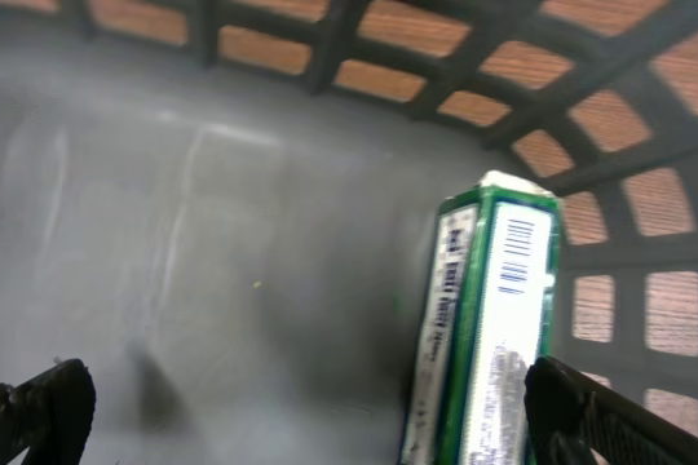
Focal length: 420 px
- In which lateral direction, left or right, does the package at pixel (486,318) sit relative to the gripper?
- Right, that's it.
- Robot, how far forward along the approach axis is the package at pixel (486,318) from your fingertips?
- 2.3 centimeters or so.
